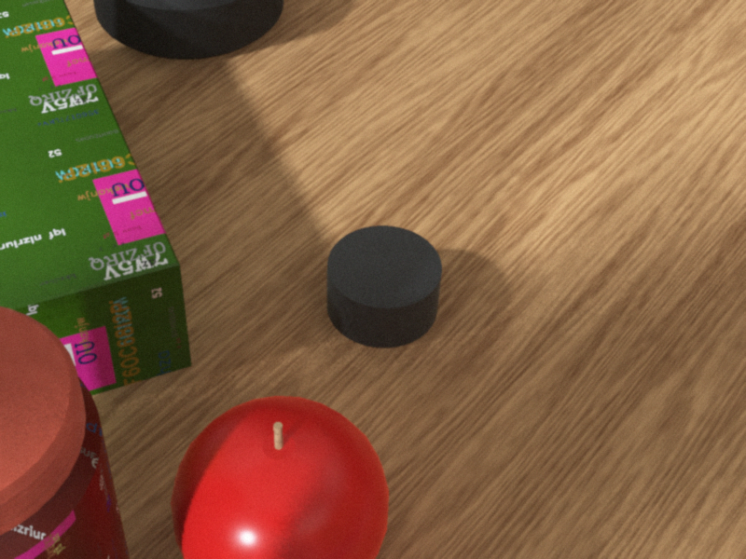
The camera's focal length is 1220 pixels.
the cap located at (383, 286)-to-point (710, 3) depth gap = 18 cm
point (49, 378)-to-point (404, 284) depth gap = 16 cm
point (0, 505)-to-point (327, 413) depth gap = 10 cm
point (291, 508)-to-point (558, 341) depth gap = 12 cm
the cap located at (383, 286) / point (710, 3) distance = 29 cm
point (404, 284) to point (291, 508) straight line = 13 cm
